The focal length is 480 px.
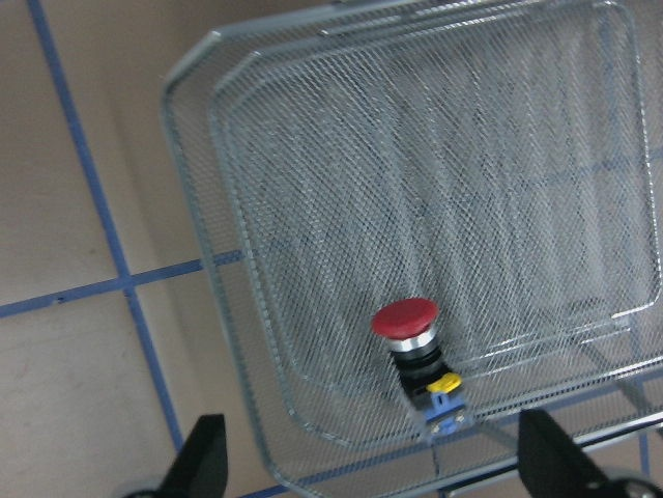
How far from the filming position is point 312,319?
0.434m

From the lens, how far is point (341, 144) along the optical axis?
1.317ft

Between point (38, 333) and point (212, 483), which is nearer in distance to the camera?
point (212, 483)

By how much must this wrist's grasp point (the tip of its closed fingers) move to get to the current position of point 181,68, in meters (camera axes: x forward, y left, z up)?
(0.073, 0.085, 0.145)

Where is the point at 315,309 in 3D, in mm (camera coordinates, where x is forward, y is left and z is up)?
(432, 16, -54)

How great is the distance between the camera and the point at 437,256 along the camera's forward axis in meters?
0.431

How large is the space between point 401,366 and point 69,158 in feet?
1.057

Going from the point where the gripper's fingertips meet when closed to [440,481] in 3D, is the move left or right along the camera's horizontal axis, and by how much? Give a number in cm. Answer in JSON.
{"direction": "right", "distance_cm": 6.0}

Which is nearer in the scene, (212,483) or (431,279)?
(212,483)

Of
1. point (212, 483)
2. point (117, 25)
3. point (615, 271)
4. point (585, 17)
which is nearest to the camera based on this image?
point (212, 483)

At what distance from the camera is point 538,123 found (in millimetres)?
426

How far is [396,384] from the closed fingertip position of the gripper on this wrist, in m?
0.298

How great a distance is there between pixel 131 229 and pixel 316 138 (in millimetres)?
175

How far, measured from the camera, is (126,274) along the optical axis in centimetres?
41.7

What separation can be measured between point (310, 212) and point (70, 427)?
291mm

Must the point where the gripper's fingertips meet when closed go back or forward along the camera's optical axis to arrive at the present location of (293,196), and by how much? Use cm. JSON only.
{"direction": "forward", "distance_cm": 24.7}

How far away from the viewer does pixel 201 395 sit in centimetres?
44.7

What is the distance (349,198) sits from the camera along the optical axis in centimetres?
41.1

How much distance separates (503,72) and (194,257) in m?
0.311

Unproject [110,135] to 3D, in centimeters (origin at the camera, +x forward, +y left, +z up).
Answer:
(39.4, 18.3, 9.3)

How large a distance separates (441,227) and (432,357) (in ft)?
0.372

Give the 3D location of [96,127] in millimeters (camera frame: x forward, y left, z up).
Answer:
(391, 193, 99)

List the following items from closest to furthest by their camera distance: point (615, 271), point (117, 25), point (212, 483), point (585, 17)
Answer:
point (212, 483) < point (117, 25) < point (585, 17) < point (615, 271)

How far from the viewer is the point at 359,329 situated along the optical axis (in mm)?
436

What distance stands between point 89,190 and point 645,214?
1.647 ft

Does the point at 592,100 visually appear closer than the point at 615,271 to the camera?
Yes

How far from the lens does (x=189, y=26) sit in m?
0.389
